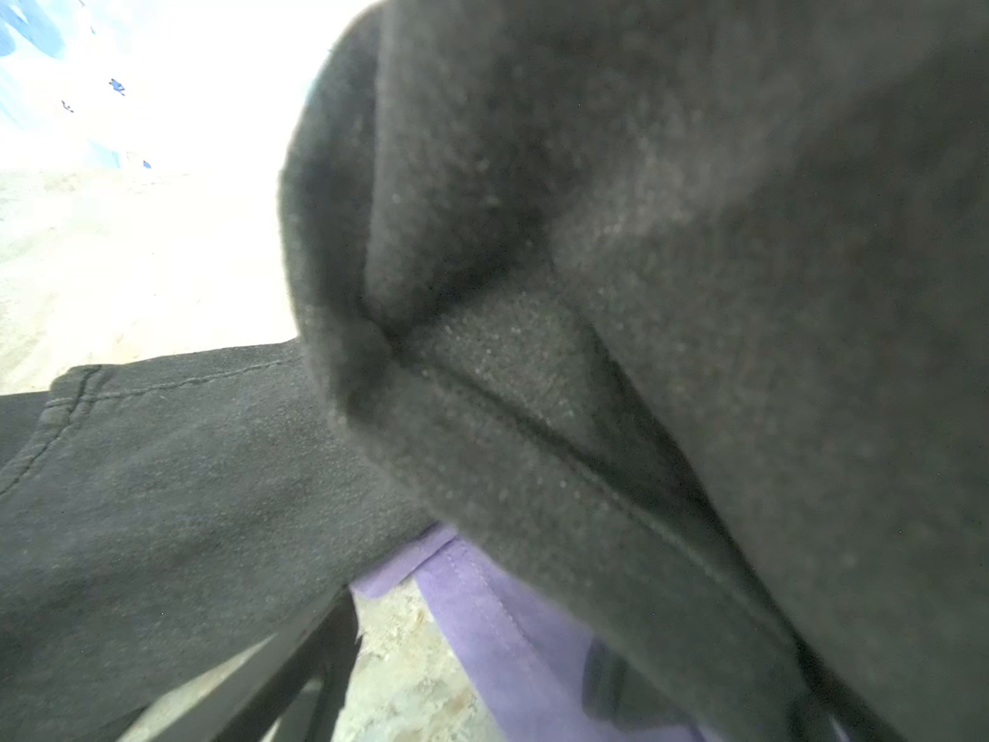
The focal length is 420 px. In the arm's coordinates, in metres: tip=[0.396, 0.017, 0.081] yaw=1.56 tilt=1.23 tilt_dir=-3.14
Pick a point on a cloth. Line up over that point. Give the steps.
Cloth: pixel (188, 508)
Spot straight below the gripper: (556, 667)
Offset right in the picture ≈ -0.125 m
Offset up in the picture ≈ 0.038 m
Picture right, in the arm's axes = (cos(yaw), sin(yaw)) = (cos(1.56), sin(1.56)) = (0.011, 1.000)
Picture up, in the arm's axes = (-sin(yaw), cos(yaw)) = (-1.000, 0.011)
Move = offset right * picture right + offset up * picture up = -0.125 * (0.011, 1.000) + 0.038 * (-1.000, 0.011) = (-0.039, -0.125) m
New position = tip + move = (0.396, 0.017) + (-0.039, -0.125) = (0.357, -0.108) m
Length of the move = sqrt((-0.039)^2 + (-0.125)^2) = 0.131 m
Lined up before moving (within 0.02 m)? 0.131 >= 0.02, so no
